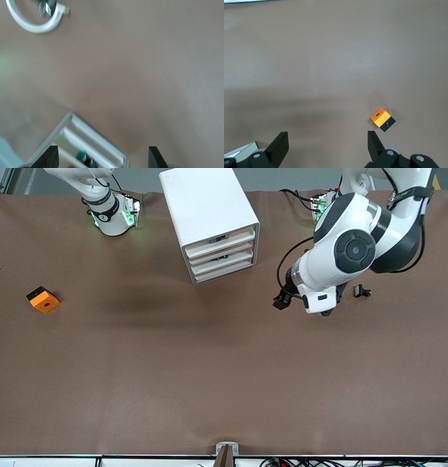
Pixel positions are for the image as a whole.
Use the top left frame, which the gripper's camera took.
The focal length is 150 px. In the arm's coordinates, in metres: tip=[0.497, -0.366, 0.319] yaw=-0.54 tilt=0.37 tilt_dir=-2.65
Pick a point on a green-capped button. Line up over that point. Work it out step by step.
Green-capped button: at (82, 157)
Spot straight below the gripper: (130, 75)
Error right in the image ≈ -0.141 m
Error up in the image ≈ -0.248 m
Image right, in the arm's axes = (cos(yaw), sin(yaw)) = (cos(-0.54), sin(-0.54)) = (0.858, -0.514)
Image up, in the arm's axes = (-sin(yaw), cos(yaw)) = (0.514, 0.858)
Move = error right · image right + error up · image up = -0.141 · (0.858, -0.514) + (-0.248) · (0.514, 0.858) = (-0.248, -0.140) m
Goal = tip + move = (0.497, -0.366) + (-0.248, -0.140) = (0.249, -0.506) m
Length of the move = √((-0.248)² + (-0.140)²) = 0.285 m
Already lined up (within 0.02 m)? 0.285 ≥ 0.02, so no
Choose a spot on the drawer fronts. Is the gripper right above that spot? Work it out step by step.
Drawer fronts: at (104, 147)
Spot straight below the gripper: (130, 75)
Error right in the image ≈ -0.088 m
Error up in the image ≈ -0.270 m
Image right, in the arm's axes = (cos(yaw), sin(yaw)) = (cos(-0.54), sin(-0.54)) = (0.858, -0.514)
Image up, in the arm's axes = (-sin(yaw), cos(yaw)) = (0.514, 0.858)
Move = error right · image right + error up · image up = -0.088 · (0.858, -0.514) + (-0.270) · (0.514, 0.858) = (-0.214, -0.186) m
Goal = tip + move = (0.497, -0.366) + (-0.214, -0.186) = (0.283, -0.552) m
Length of the move = √((-0.214)² + (-0.186)²) = 0.284 m
Lined up (within 0.02 m)? 0.284 ≥ 0.02, so no
